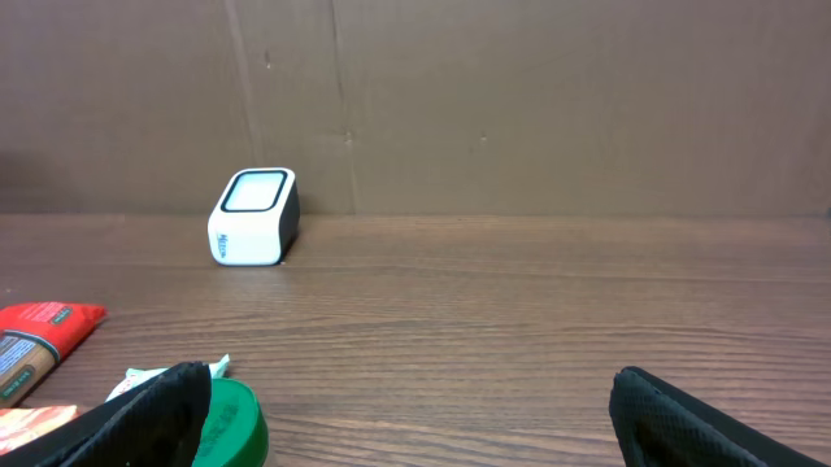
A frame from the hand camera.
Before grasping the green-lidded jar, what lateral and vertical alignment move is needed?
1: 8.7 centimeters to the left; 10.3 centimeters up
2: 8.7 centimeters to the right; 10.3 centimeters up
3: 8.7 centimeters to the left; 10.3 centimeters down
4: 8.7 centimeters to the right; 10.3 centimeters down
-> 3
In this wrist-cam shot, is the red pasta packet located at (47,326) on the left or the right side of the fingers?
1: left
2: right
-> 1
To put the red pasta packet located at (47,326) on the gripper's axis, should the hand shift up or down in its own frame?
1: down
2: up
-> 1
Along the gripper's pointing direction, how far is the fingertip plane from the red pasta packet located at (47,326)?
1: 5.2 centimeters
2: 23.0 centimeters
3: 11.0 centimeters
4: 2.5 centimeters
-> 2
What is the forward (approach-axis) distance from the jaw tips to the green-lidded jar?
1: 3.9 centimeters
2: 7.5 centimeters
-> 2
